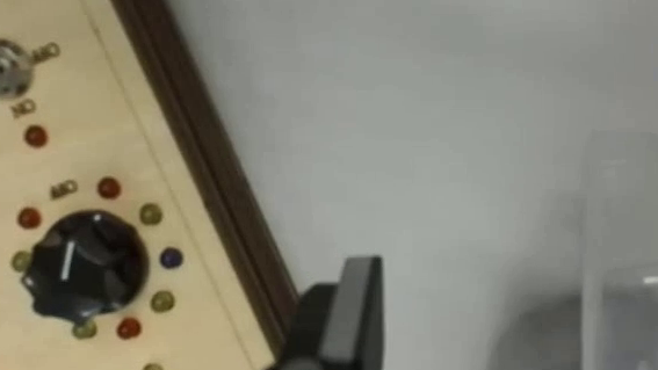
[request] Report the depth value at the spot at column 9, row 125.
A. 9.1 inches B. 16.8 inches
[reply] A.
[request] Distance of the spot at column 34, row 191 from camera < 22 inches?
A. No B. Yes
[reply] B.
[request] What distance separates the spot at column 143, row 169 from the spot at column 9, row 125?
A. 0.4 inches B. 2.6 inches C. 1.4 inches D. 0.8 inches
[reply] C.
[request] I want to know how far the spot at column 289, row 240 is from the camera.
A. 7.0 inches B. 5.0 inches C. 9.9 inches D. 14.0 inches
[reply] C.
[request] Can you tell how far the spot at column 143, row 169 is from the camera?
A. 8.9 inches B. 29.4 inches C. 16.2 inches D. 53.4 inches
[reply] A.
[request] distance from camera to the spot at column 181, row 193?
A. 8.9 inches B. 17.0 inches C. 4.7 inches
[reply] A.
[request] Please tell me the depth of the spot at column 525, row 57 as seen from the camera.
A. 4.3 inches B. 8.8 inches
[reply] B.
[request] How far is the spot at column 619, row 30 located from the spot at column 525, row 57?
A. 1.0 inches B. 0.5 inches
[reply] A.
